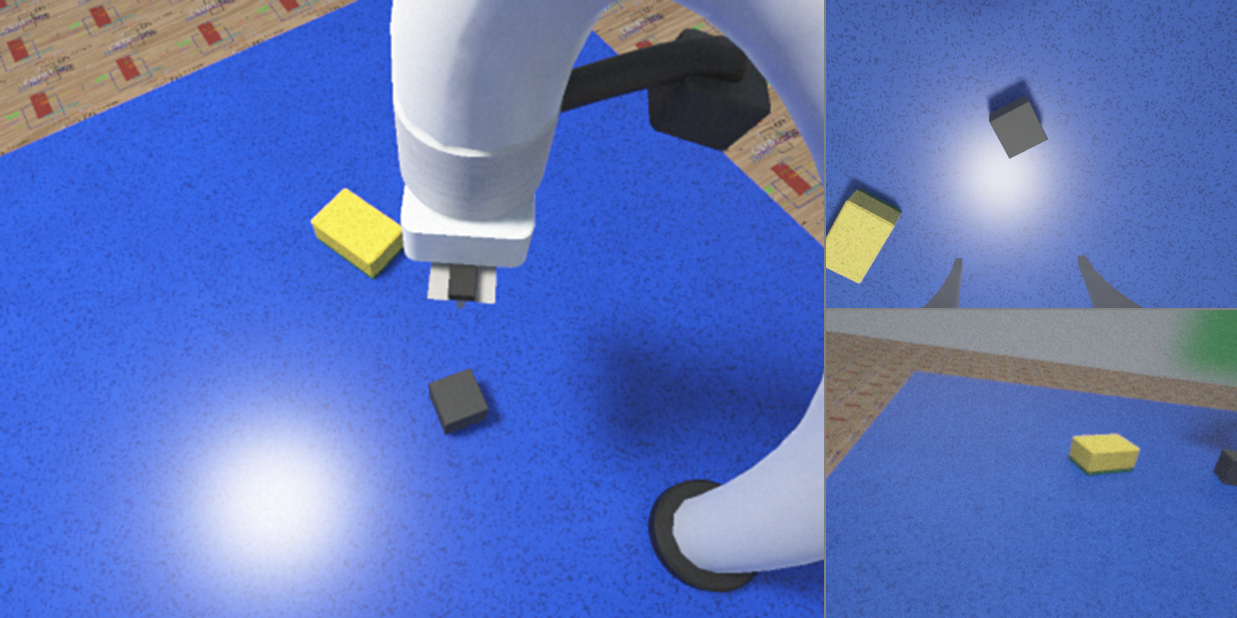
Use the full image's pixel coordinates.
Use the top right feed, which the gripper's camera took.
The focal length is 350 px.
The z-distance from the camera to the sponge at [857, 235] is 35.0 centimeters.
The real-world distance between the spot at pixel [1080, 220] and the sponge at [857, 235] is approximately 24.9 centimeters.
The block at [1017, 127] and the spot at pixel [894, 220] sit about 16.6 centimeters from each other.
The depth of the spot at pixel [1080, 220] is 41.8 centimeters.
